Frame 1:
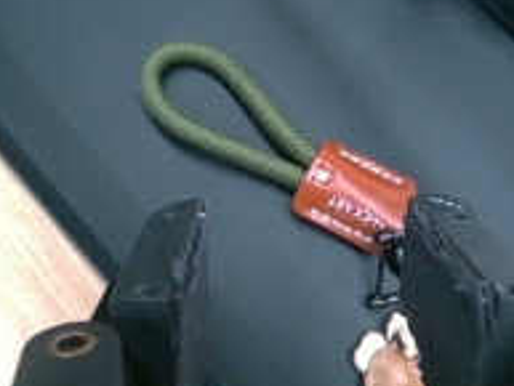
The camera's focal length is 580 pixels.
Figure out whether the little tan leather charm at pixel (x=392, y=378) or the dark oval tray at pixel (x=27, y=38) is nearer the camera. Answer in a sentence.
Of the dark oval tray at pixel (x=27, y=38) and the little tan leather charm at pixel (x=392, y=378), the shallower in depth is the little tan leather charm.
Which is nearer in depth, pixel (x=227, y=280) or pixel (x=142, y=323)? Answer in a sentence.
Pixel (x=227, y=280) and pixel (x=142, y=323) differ in depth, and the closer of them is pixel (x=142, y=323).
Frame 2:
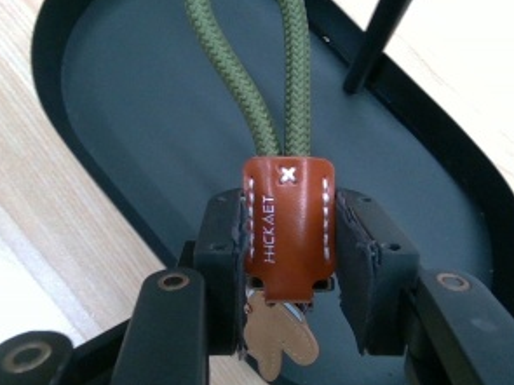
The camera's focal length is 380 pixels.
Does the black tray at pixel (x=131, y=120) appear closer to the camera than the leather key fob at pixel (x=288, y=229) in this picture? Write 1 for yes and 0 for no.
0
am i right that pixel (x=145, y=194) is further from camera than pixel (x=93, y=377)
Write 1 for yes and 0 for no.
1
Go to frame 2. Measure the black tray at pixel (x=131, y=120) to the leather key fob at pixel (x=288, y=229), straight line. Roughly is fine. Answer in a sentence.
The Euclidean distance from the black tray at pixel (x=131, y=120) to the leather key fob at pixel (x=288, y=229) measures 6 inches.
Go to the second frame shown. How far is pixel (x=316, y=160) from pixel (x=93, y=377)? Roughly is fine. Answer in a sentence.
The actual distance between pixel (x=316, y=160) and pixel (x=93, y=377) is close to 3 inches.
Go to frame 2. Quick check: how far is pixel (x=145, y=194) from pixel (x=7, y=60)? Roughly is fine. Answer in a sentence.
Measured point to point, pixel (x=145, y=194) and pixel (x=7, y=60) are 5 inches apart.
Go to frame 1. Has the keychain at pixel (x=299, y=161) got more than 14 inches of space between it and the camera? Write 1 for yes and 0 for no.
0
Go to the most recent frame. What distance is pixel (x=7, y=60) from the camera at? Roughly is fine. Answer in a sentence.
Pixel (x=7, y=60) has a depth from the camera of 9 inches.
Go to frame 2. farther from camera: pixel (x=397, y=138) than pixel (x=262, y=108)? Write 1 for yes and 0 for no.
1
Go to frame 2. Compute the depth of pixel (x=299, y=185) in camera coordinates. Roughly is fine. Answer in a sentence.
The distance between the lens and pixel (x=299, y=185) is 4 inches.
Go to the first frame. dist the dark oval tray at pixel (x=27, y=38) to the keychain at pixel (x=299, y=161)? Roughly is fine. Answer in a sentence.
The estimated distance from the keychain at pixel (x=299, y=161) to the dark oval tray at pixel (x=27, y=38) is 4 inches.
